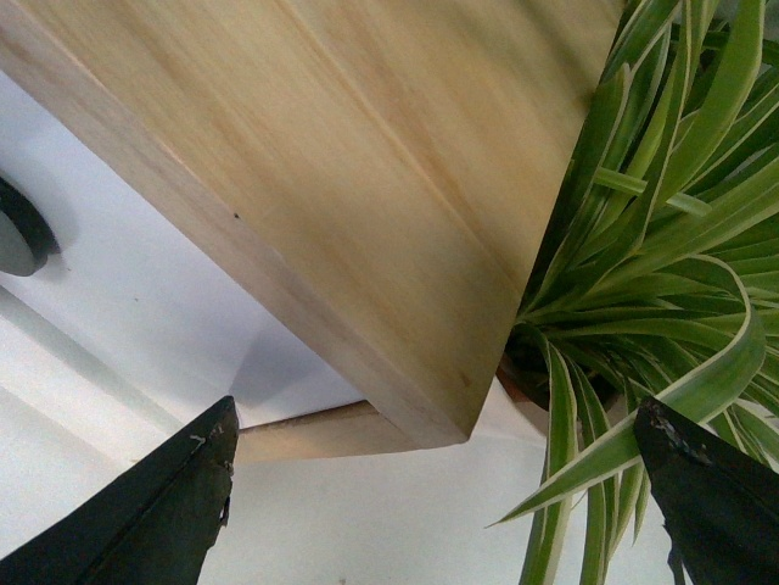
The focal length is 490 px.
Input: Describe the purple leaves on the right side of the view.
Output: The leaves on the right aren't purple; they are green with pale edges.
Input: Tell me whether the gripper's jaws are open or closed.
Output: The gripper's jaws are open, with a wide gap between them.
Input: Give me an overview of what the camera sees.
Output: A light wooden box-like piece with a white panel on one side fills much of the upper left and centre, and a plant with long striped leaves spills down the right. Two dark gripper jaws reach in from the lower corners over a pale surface.
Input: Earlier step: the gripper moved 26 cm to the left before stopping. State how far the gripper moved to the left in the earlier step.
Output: The gripper moved 26 cm to the left.
Input: Estimate how far the plant seen at x=656, y=243 sits to the left or right of the gripper tips.
Output: right: 9.5 centimetres
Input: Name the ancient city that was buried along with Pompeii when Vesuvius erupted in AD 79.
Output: Herculaneum
Input: Approach-axis distance from fingertips to the plant seen at x=656, y=243, please.
Output: 9.6 centimetres
